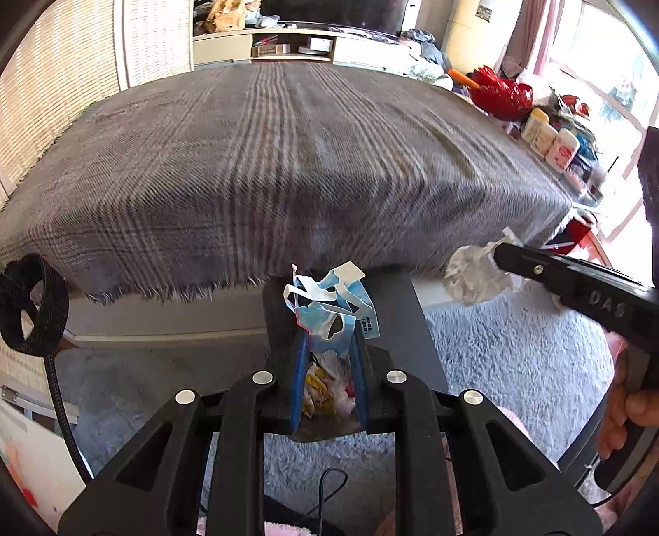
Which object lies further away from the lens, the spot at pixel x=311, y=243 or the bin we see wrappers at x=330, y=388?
The bin we see wrappers at x=330, y=388
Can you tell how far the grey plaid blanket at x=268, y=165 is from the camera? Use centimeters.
18.2 centimeters
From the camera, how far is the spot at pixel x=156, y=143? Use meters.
0.194 meters
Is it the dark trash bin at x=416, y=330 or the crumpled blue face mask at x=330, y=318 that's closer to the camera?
The crumpled blue face mask
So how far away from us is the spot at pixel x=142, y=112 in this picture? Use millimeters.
250 millimeters
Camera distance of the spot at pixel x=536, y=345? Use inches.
21.9 inches
